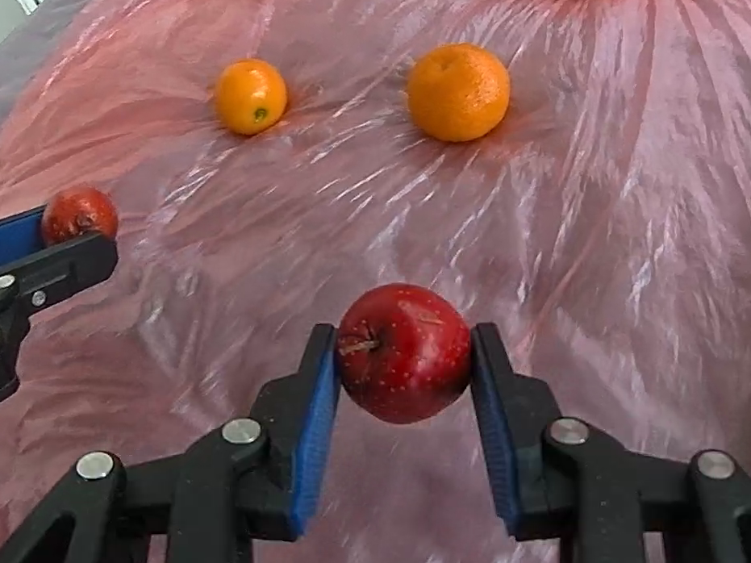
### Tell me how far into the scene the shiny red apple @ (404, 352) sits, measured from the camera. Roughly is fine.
10 cm.

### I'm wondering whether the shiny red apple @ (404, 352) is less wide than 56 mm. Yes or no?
Yes

